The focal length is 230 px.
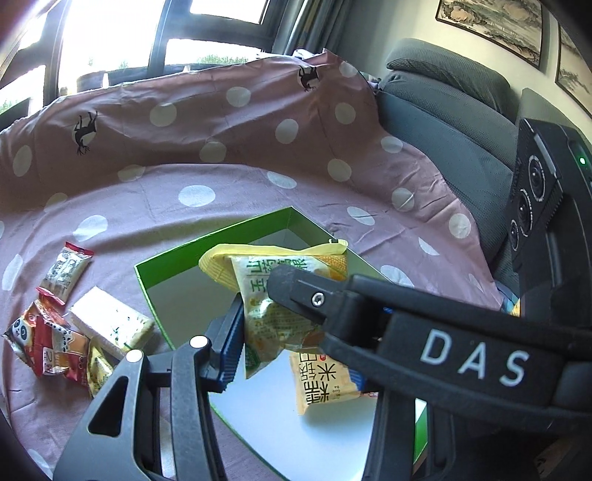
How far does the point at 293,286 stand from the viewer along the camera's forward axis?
0.281ft

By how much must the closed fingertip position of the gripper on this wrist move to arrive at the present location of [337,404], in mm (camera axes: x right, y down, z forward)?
(40, 121, 45)

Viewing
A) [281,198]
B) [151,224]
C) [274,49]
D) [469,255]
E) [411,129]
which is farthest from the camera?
[274,49]

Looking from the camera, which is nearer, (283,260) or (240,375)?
(283,260)

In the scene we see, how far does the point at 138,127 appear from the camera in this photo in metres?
0.365

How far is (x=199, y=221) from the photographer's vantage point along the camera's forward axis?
1.019 ft

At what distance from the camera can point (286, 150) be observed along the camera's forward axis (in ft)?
1.815

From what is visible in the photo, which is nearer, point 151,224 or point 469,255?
point 151,224

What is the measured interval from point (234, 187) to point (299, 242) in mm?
204

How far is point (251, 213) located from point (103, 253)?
0.242 metres

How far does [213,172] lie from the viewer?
1.412 feet

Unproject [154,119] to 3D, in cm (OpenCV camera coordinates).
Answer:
(-32.5, -28.0, 38.8)

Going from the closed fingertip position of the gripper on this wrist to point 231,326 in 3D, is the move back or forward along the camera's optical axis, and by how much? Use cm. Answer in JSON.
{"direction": "back", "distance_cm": 4.6}

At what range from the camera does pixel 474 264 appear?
0.480 metres

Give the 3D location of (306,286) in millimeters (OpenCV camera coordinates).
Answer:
(4, 16, 81)

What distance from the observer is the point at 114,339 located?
0.470ft

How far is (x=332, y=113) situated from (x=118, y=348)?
2.243 feet

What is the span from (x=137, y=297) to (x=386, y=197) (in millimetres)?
600

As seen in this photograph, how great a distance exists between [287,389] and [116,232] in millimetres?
309

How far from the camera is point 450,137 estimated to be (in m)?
0.541

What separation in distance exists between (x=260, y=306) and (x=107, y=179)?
18.88 inches

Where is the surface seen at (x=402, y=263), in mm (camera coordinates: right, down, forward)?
(198, 40, 389)

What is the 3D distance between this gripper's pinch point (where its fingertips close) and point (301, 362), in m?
0.086

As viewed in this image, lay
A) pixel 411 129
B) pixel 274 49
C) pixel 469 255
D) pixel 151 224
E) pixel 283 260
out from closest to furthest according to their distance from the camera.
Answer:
pixel 283 260 < pixel 151 224 < pixel 469 255 < pixel 411 129 < pixel 274 49

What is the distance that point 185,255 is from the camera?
0.666 feet

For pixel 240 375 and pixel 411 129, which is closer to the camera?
pixel 240 375

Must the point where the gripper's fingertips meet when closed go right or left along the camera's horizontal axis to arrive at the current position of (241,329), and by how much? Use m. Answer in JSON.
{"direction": "left", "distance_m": 0.024}
